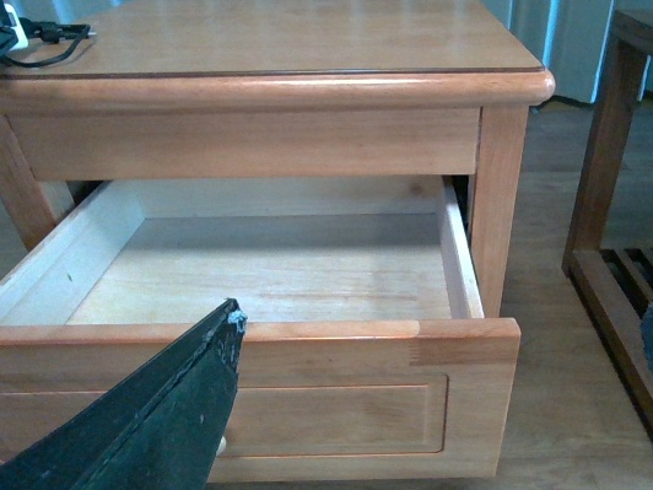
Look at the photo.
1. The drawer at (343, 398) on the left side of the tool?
yes
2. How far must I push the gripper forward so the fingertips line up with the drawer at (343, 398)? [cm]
11.9
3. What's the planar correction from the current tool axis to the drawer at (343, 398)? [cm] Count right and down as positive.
-3.9, 17.9
